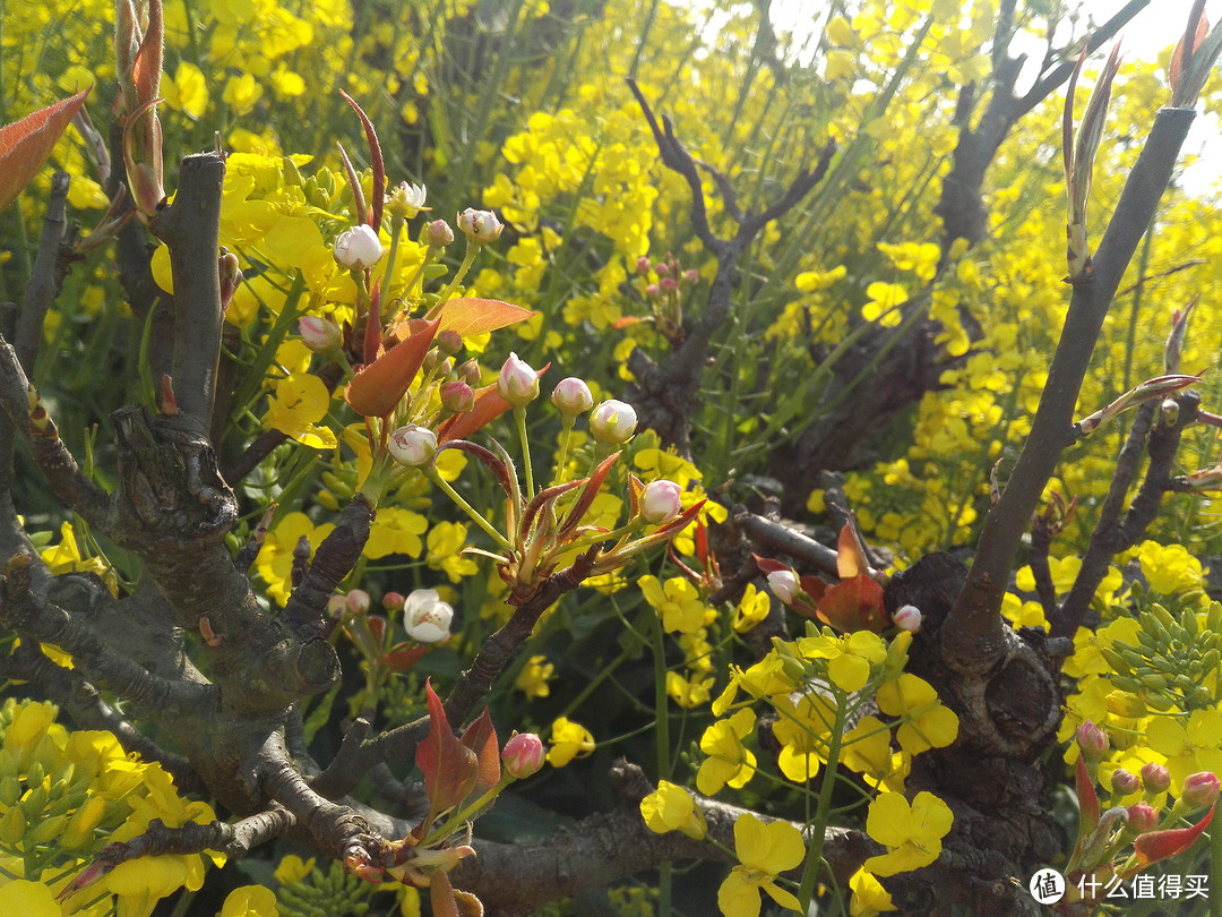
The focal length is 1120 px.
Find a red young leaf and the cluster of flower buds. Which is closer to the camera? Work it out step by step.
Red young leaf: at (444, 760), depth: about 30.0 cm
Cluster of flower buds: at (667, 292), depth: about 67.4 cm
Comparison: 30.0 < 67.4
Answer: red young leaf
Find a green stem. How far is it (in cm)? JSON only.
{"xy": [823, 808], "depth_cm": 34.6}
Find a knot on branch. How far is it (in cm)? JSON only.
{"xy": [169, 480], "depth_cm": 29.5}
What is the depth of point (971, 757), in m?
0.434
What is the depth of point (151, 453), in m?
0.291
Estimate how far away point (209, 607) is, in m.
0.332
